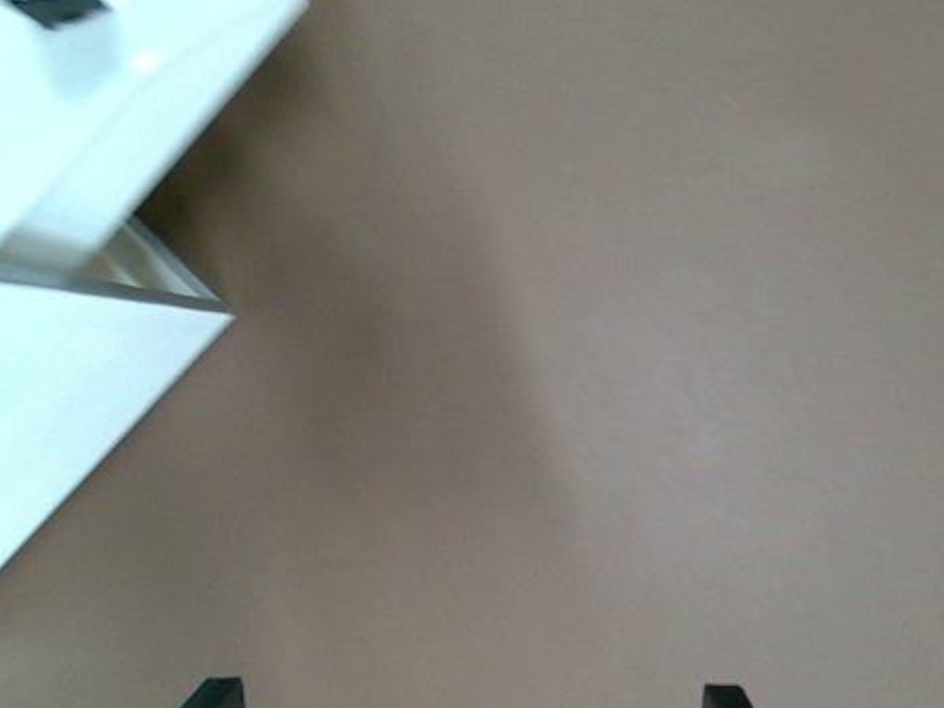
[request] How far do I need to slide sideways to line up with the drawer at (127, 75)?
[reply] 16.1 cm left
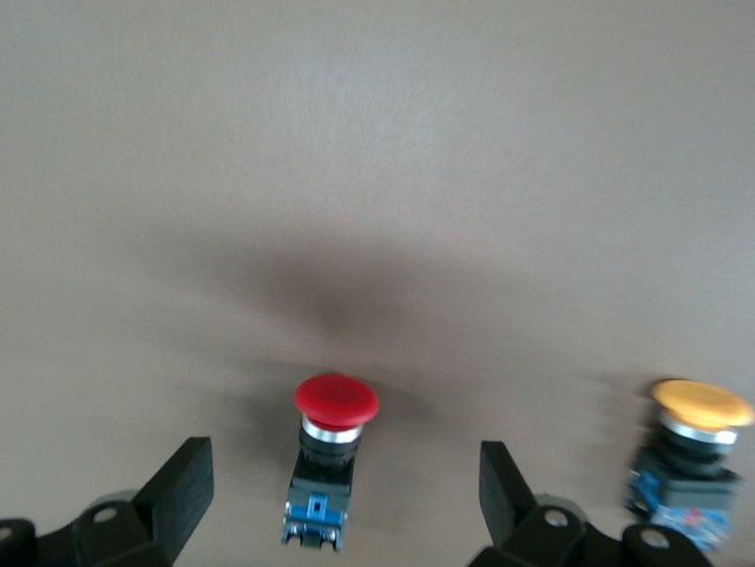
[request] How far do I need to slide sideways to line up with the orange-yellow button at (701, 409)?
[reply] 16.4 cm right
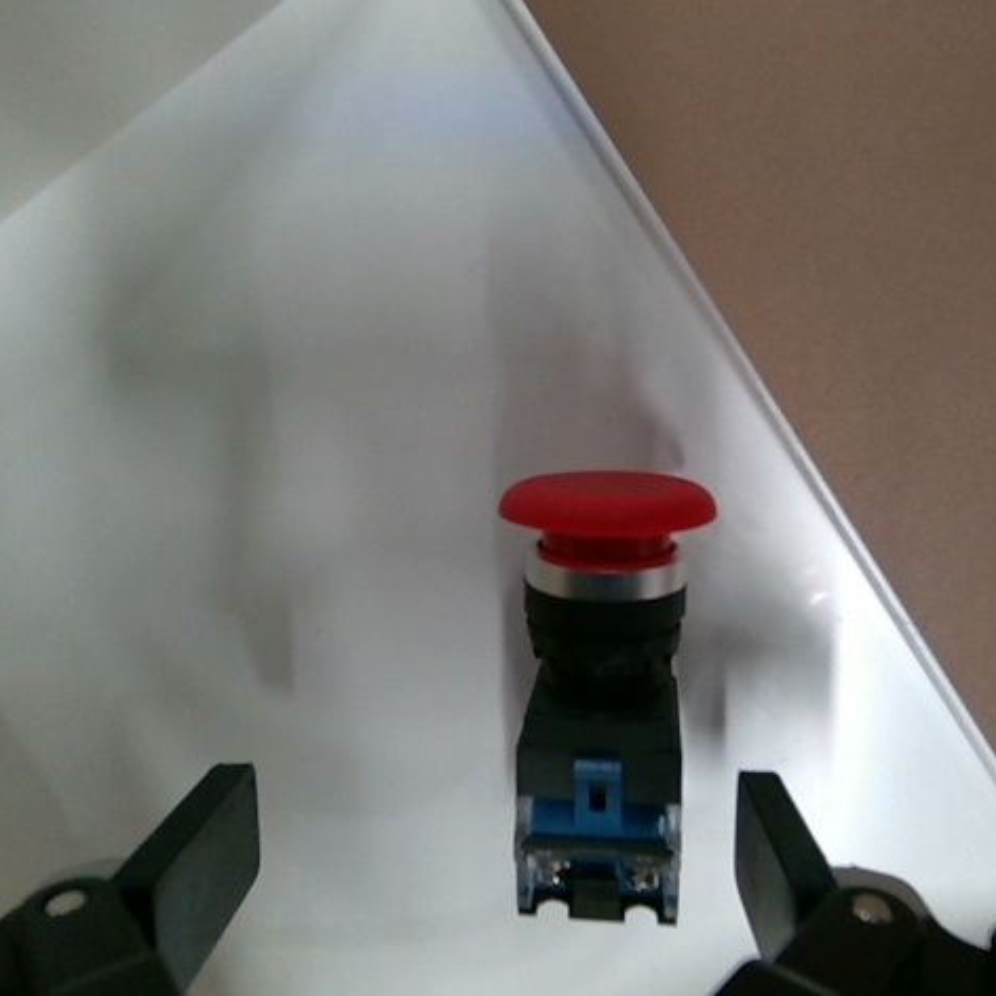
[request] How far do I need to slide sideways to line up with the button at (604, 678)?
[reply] 1.9 cm right
